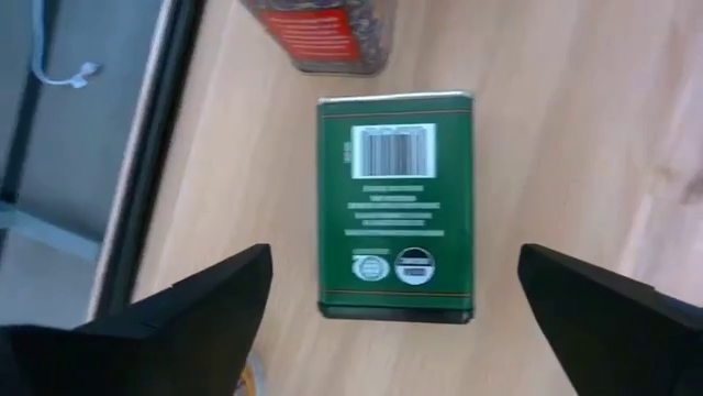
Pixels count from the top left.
Question: In which direction and by how much should the end effector translate sideways to align with the red tin located at x=324, y=32, in centimetres?
Answer: That's 2.0 cm to the left.

Question: What is the Euclidean distance from the gripper fingertips to the green tin located at x=396, y=204, in centimetres?
Answer: The gap is 2.4 cm.

Question: Tool frame: the red tin located at x=324, y=32's up/down offset from the tool axis, in centimetres?
Answer: A correction of 6.8 cm up.

Question: How far ahead of your fingertips is the red tin located at x=324, y=32, counting only the way the gripper faces, in centimetres?
Answer: 3.3 cm or so.

